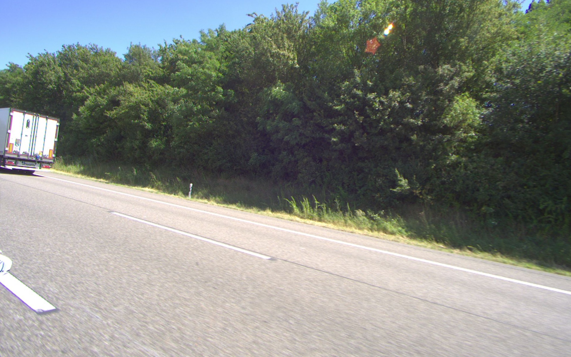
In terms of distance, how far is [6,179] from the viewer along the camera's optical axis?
15589 millimetres

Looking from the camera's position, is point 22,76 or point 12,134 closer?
point 12,134

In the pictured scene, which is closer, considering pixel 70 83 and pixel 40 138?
pixel 40 138

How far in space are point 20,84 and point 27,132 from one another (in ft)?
139

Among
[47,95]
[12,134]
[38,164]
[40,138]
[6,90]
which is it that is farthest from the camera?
[6,90]

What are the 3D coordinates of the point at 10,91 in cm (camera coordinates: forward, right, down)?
(4964, -4678, -1544)

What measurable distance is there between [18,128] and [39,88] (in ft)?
87.7

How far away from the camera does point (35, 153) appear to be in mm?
18579

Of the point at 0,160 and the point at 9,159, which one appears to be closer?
the point at 9,159

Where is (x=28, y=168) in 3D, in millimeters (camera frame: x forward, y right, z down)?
(20630, -18193, -1210)

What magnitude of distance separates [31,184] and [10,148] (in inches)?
186

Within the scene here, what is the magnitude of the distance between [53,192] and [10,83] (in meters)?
53.9

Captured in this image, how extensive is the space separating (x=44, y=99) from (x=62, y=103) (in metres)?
5.61

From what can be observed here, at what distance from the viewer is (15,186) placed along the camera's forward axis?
512 inches

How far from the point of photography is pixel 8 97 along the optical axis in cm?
4854

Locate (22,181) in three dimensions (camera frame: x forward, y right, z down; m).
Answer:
(15.40, -13.87, -0.24)

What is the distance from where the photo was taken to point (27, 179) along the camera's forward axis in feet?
55.6

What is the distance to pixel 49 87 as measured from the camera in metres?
38.1

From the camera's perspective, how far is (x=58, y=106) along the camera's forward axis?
1514 inches

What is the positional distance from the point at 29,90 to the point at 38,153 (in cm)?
2946

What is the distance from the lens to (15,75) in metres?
48.6

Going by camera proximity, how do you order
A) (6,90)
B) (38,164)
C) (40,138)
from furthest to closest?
(6,90), (38,164), (40,138)

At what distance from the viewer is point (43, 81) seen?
38.2 m
